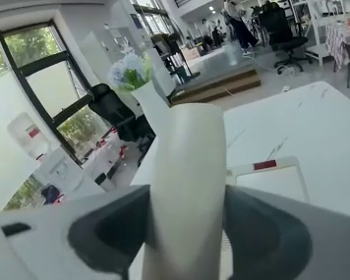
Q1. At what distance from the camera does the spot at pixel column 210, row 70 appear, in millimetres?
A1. 3260

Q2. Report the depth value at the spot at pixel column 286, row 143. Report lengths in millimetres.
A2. 296

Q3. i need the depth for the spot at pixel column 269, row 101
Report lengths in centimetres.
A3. 43.8

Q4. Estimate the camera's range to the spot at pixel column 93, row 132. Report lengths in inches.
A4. 96.9

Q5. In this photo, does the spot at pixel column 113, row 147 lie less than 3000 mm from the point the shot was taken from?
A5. yes

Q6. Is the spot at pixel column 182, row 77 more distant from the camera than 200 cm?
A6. yes

